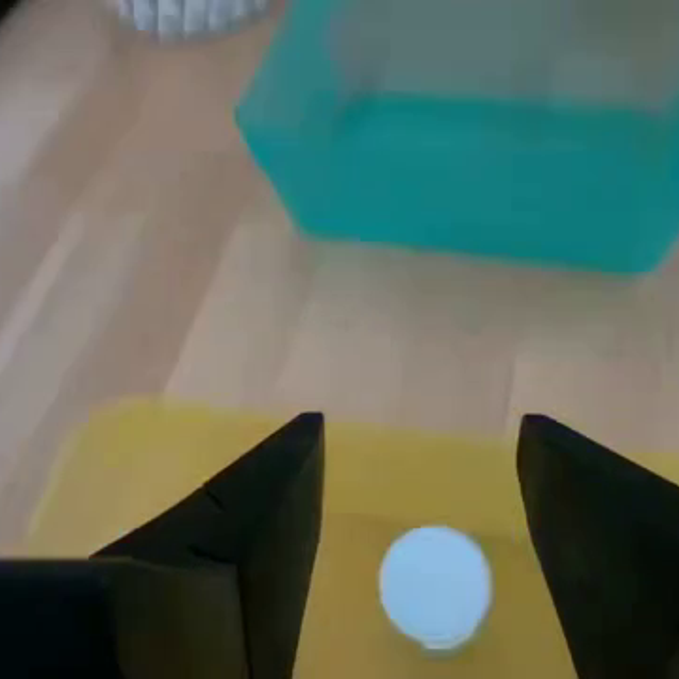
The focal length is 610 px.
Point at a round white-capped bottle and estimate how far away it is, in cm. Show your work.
Position in the image: (434, 583)
Opposite edges: (380, 589), (493, 589)
Span in the image = 493 - 380 = 113 px
Actual span ≈ 2.7 cm
Distance = focal length × actual span / span in the image = 610 × 2.7 / 113 = 14.6 cm
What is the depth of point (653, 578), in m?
0.065
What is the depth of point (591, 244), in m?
0.250
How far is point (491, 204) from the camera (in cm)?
24.0
